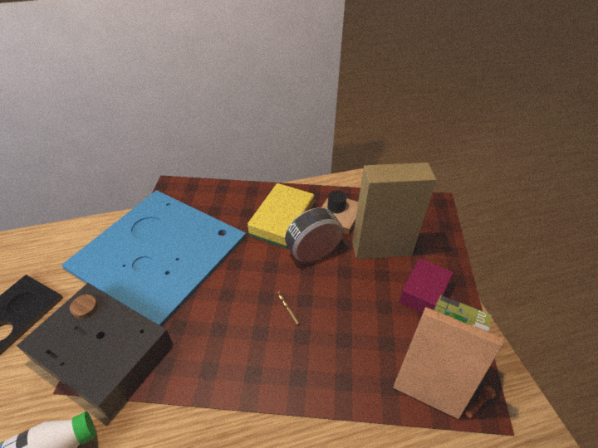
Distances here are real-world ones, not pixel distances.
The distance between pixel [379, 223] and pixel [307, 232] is 10.4 cm.
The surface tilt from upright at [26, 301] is 90°.
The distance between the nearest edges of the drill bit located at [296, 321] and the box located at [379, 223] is 13.2 cm.
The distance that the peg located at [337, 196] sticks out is 2.5 cm.
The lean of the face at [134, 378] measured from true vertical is 0°.
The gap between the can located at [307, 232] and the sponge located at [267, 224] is 0.9 cm.
